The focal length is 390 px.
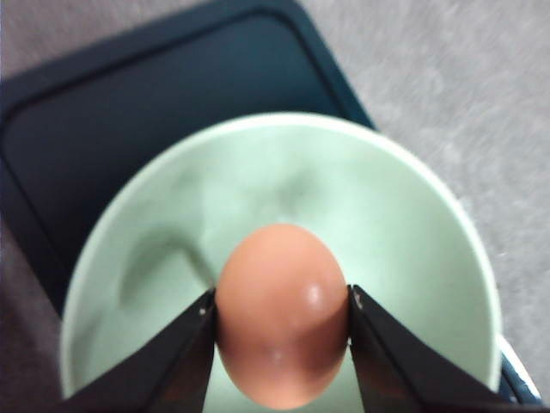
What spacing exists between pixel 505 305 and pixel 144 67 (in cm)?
21.7

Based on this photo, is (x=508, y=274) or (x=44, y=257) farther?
(x=508, y=274)

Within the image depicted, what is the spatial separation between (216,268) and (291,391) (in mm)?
73

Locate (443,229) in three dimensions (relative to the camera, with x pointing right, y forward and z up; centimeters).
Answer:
(5.5, 13.8, -0.8)

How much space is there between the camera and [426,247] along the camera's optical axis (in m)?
0.145

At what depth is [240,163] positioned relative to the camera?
0.467 ft

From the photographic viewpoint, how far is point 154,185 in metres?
0.121

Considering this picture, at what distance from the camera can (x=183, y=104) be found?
18.1cm

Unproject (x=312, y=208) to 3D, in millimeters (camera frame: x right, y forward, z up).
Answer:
(11, 171, -1)

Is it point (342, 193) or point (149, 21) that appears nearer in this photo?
point (342, 193)

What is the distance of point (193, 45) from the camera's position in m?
0.186

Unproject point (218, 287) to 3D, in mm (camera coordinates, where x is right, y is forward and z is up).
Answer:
(-20, 119, -25)

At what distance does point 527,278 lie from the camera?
0.214m

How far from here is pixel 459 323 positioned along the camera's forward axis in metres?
0.137

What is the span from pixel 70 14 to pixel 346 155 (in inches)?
5.64

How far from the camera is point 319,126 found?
131 mm

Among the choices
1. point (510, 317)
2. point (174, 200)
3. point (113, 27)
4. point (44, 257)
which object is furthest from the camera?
point (510, 317)

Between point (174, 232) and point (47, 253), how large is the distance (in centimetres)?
5.3

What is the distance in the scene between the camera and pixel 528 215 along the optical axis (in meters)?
0.220

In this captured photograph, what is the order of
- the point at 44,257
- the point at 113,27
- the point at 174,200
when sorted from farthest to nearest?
the point at 113,27, the point at 44,257, the point at 174,200

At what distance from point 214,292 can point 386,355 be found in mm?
57

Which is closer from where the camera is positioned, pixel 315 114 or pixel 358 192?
pixel 358 192

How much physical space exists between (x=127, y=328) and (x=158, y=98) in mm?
100
